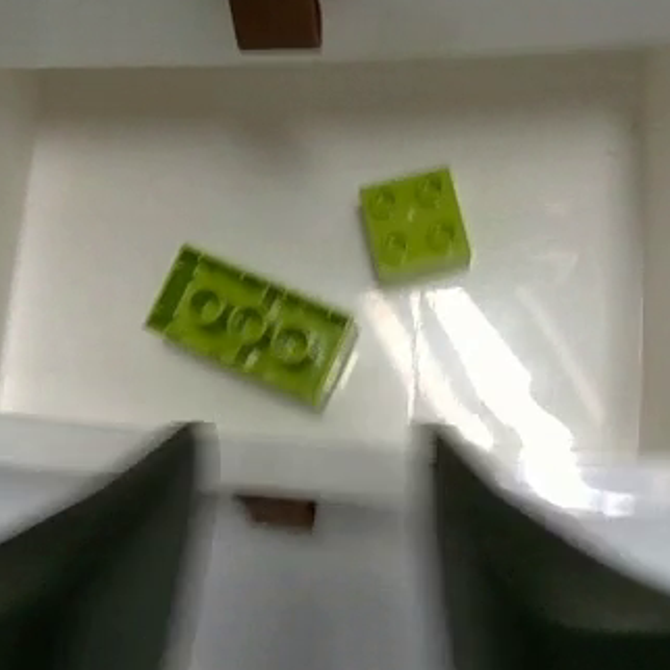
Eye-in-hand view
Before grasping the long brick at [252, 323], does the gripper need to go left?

Yes

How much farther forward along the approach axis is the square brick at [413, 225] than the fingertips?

4.9 inches.

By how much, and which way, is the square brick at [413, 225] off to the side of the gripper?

Approximately 1.1 inches to the right.

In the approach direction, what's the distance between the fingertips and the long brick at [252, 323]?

4.0 inches in the pointing direction.

